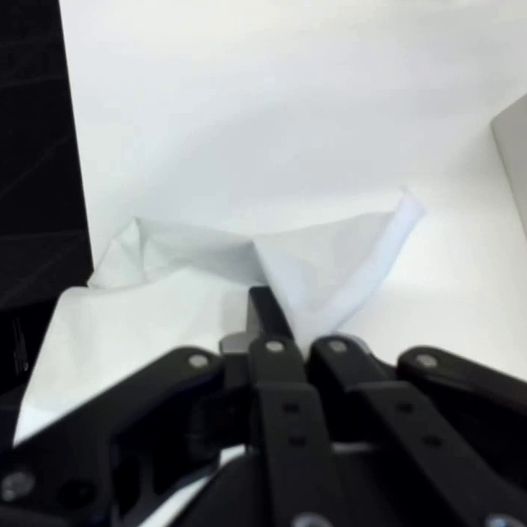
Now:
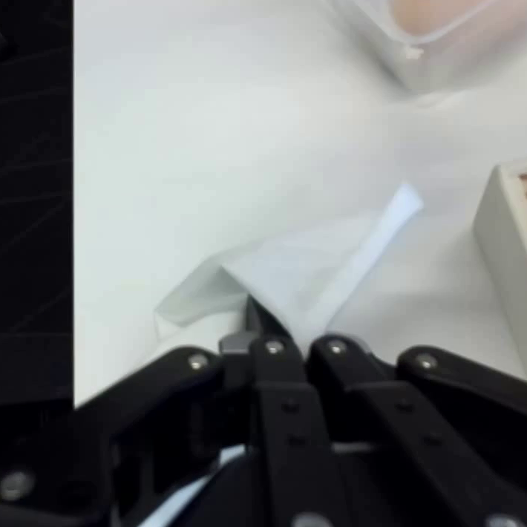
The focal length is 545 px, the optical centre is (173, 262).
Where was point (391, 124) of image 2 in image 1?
[416, 22]
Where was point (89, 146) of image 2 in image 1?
[88, 51]
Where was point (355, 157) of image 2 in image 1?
[381, 59]
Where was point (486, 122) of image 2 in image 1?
[510, 20]
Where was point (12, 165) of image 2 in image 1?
out of view
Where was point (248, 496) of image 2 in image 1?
on the gripper
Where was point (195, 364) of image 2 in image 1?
on the gripper
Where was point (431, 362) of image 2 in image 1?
on the gripper
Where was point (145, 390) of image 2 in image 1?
on the gripper
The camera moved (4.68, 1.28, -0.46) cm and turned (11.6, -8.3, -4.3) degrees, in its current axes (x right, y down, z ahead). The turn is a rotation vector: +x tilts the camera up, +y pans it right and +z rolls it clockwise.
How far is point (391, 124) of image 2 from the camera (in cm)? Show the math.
Match in image 1: (416, 22)
Lens distortion: small
With the camera's turn undone = (416, 22) rotated by (-11.6, 8.3, 4.3) degrees = (512, 153)
Parallax in x = 512 - 391 = 121 px
Pixels from centre = 512 - 173 = 339 px
Depth = (focal length × move right - pixels from centre × move ahead) / parallax = (545 × 4.68 - 339 × (-0.46)) / 121 = (2550.6 - (-155.94)) / 121 = 2706.54 / 121 = 22.4 cm
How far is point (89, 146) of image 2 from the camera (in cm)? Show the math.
Match in image 1: (88, 51)
Lens distortion: small
With the camera's turn undone = (88, 51) rotated by (-11.6, 8.3, 4.3) degrees = (181, 169)
Parallax in x = 181 - 89 = 92 px
Pixels from centre = 181 - 173 = 8 px
Depth = (focal length × move right - pixels from centre × move ahead) / parallax = (545 × 4.68 - 8 × (-0.46)) / 92 = (2550.6 - (-3.68)) / 92 = 2554.28 / 92 = 27.8 cm
